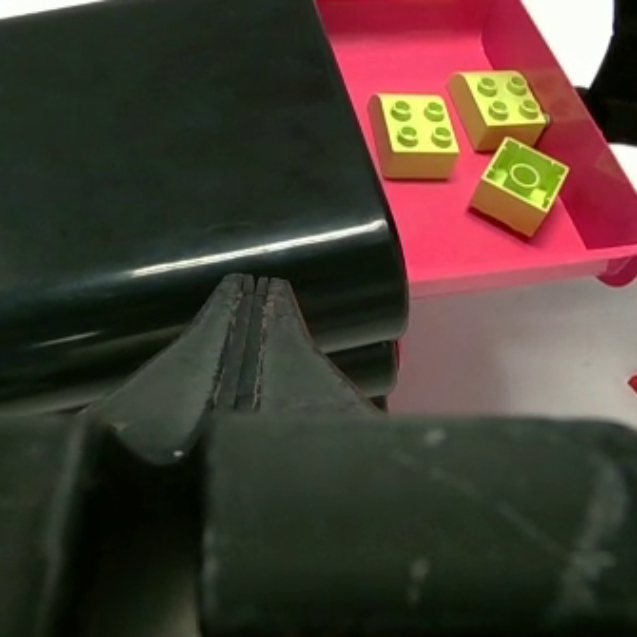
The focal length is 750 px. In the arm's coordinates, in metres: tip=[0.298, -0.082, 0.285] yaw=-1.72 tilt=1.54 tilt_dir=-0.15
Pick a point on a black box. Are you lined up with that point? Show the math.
Black box: at (109, 185)
Where the gripper would land if lowered straight down: (281, 585)
Gap right in the picture ≈ -0.063 m
Gap up in the picture ≈ 0.102 m
Picture right, in the arm's axes = (cos(yaw), sin(yaw)) = (cos(-1.72), sin(-1.72)) = (-0.149, -0.989)
Picture up, in the arm's axes = (-sin(yaw), cos(yaw)) = (0.989, -0.149)
Move = gap right × picture right + gap up × picture up = -0.063 × (-0.149, -0.989) + 0.102 × (0.989, -0.149) = (0.110, 0.047) m
Target = tip + move = (0.298, -0.082) + (0.110, 0.047) = (0.408, -0.035) m
Length of the move = √(0.110² + 0.047²) = 0.120 m
Lined up (within 0.02 m)? 0.120 ≥ 0.02, so no
